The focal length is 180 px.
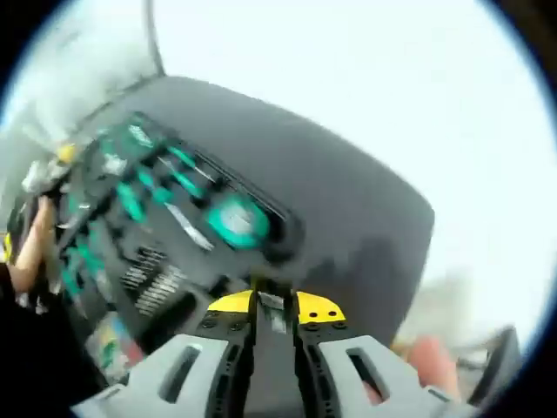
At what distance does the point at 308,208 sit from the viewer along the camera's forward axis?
0.827 feet

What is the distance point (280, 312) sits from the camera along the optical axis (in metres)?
0.101

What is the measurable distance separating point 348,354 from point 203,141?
0.356m

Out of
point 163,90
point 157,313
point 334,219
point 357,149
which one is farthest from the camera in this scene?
point 163,90

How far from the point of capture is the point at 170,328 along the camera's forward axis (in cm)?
13.8

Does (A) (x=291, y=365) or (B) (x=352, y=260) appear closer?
(A) (x=291, y=365)

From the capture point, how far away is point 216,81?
19.56 inches

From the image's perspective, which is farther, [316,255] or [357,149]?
[357,149]

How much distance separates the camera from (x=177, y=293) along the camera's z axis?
16.1 cm

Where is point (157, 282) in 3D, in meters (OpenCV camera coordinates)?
(-0.133, 0.083, 0.164)

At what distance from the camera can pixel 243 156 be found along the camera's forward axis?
0.958 ft

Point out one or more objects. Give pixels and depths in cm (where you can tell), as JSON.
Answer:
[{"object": "toolbox", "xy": [104, 252]}, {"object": "round green tape measure", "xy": [236, 221], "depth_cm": 20.1}]

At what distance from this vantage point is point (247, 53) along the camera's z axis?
1.133 feet

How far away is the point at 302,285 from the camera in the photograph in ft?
0.651

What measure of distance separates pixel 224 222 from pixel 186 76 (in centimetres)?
77.0

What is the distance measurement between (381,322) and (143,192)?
1.241 feet

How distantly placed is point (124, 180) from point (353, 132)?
1.474ft

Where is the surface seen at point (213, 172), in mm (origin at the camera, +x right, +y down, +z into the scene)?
(-91, -52, 251)
